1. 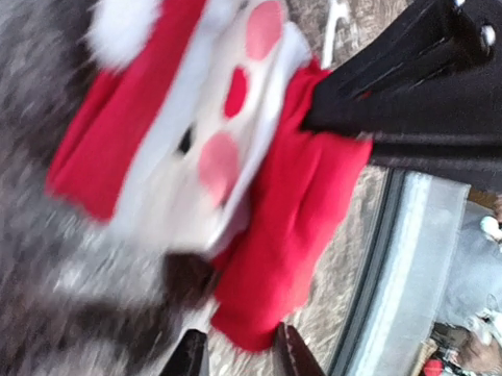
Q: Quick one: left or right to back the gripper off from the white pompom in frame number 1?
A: right
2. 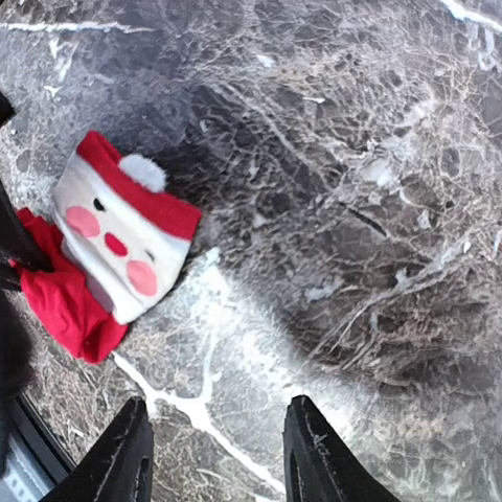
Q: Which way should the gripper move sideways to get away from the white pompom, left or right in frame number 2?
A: right
